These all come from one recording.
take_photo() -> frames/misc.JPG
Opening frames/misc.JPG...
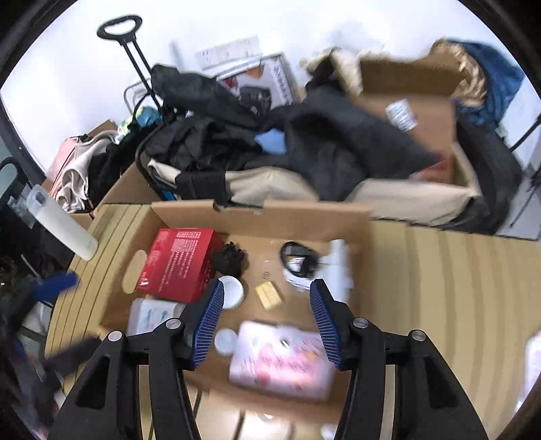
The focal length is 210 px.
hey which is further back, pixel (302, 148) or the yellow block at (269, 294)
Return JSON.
{"answer": "pixel (302, 148)"}
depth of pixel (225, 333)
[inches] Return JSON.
{"answer_in": 8.4}
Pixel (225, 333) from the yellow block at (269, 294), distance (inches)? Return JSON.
{"answer_in": 2.7}
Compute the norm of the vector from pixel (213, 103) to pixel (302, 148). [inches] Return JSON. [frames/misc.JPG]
{"answer_in": 15.0}
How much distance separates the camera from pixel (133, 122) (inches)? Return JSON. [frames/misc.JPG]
{"answer_in": 20.5}
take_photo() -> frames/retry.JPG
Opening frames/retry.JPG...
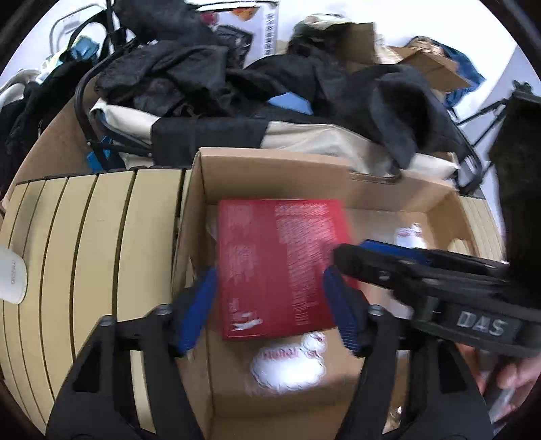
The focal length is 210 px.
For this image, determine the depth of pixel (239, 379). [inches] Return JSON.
{"answer_in": 4.9}
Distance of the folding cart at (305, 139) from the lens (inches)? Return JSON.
{"answer_in": 10.0}
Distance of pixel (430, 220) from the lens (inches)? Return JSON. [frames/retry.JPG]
{"answer_in": 9.2}
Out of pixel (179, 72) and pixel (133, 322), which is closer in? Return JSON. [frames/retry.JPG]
{"answer": "pixel (133, 322)"}
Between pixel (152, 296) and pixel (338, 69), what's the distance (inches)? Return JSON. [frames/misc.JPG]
{"answer_in": 20.9}
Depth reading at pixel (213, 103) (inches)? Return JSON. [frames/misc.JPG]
{"answer_in": 19.4}
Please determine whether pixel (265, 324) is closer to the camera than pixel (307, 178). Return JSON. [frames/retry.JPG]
{"answer": true}
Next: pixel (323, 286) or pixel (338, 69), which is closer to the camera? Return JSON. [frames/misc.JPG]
{"answer": "pixel (323, 286)"}
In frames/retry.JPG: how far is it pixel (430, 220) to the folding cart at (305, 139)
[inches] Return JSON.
{"answer_in": 8.4}
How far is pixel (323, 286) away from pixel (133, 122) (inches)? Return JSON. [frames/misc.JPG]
{"answer_in": 29.2}
